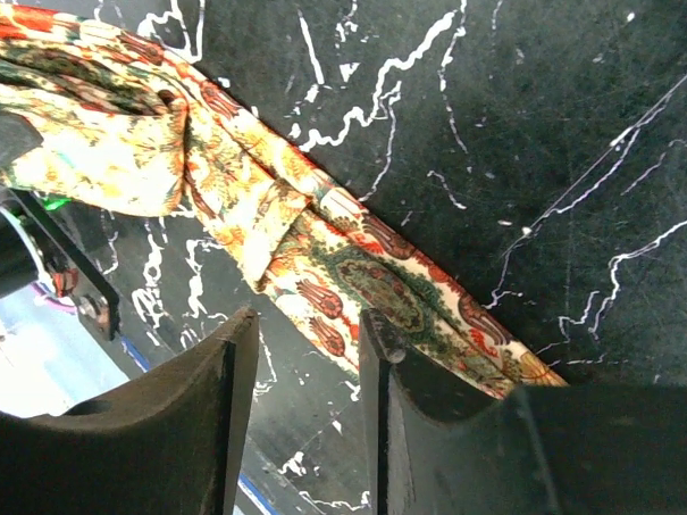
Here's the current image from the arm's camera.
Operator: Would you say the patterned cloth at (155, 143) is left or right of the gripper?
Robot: left
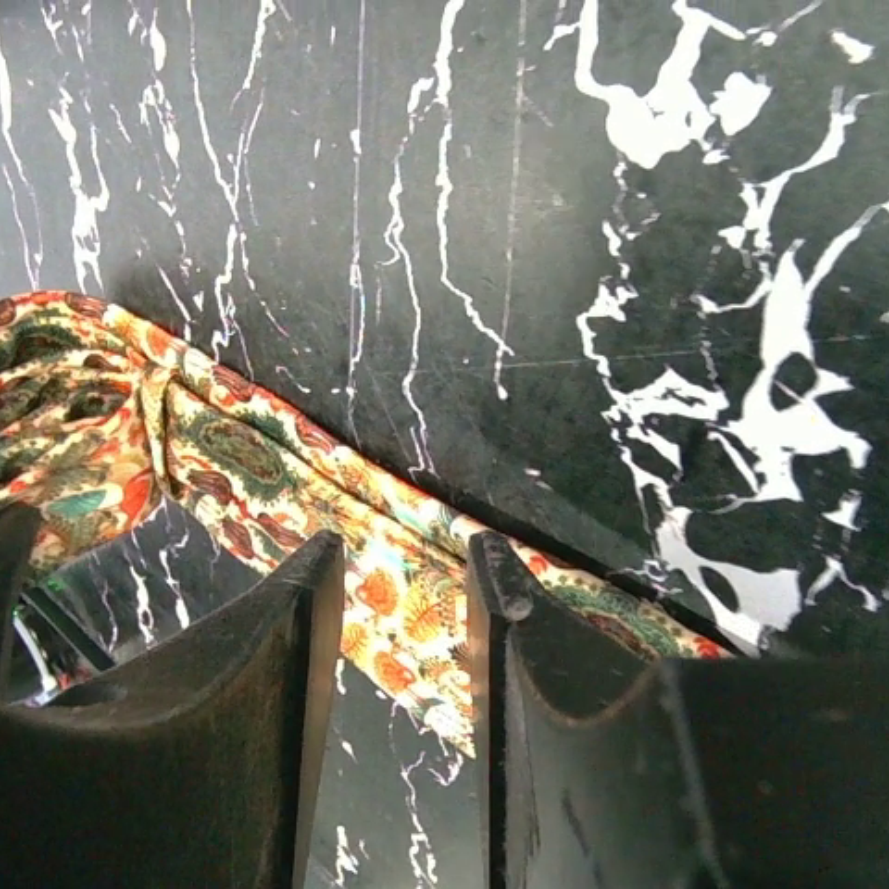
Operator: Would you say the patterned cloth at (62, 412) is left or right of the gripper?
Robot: left
